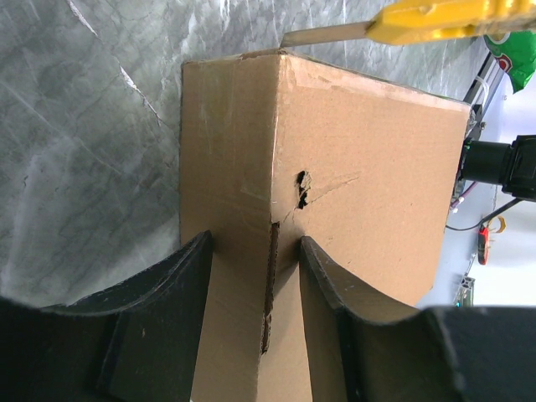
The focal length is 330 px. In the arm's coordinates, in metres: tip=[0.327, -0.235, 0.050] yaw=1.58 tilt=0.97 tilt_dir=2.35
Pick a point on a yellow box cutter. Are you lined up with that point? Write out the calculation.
Yellow box cutter: at (408, 21)
Going straight down, the gripper lands at: (253, 242)
Error right in the picture ~ -0.009 m, ignoring height (the point only appears right of the landing spot because of the viewpoint)
Error up in the picture ~ 0.079 m
Picture right, in the arm's axes = (cos(yaw), sin(yaw)) = (cos(1.58), sin(1.58)) = (-0.009, 1.000)
Picture up, in the arm's axes = (-sin(yaw), cos(yaw)) = (-1.000, -0.009)
Move = error right * picture right + error up * picture up = -0.009 * (-0.009, 1.000) + 0.079 * (-1.000, -0.009) = (-0.079, -0.010) m
Goal = tip + move = (0.327, -0.235) + (-0.079, -0.010) = (0.248, -0.245) m
Distance to move = sqrt((-0.079)**2 + (-0.010)**2) = 0.080 m
Lined up (within 0.02 m)? 0.080 >= 0.02, so no
